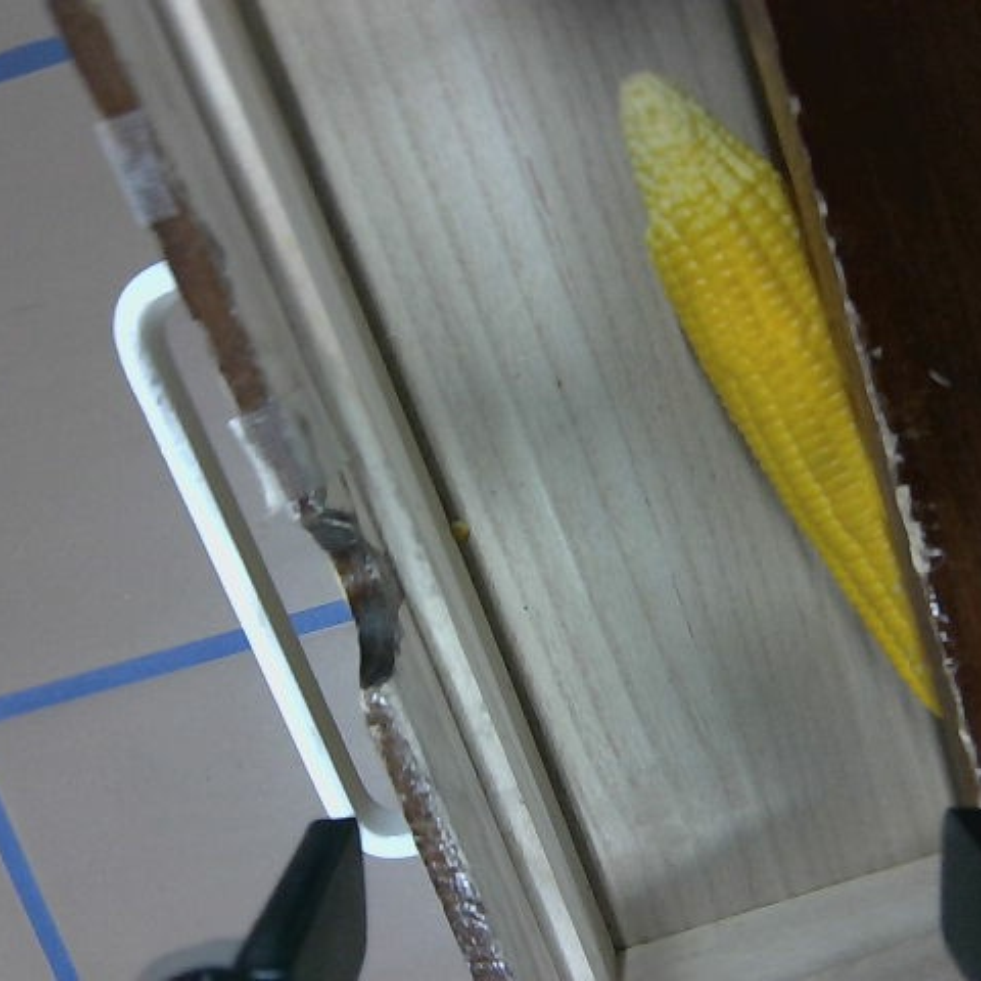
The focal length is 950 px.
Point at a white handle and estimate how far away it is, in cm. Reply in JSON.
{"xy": [150, 295], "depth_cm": 22.2}
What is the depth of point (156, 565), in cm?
39.4
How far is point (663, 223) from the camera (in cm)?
24.8
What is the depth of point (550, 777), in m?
0.285
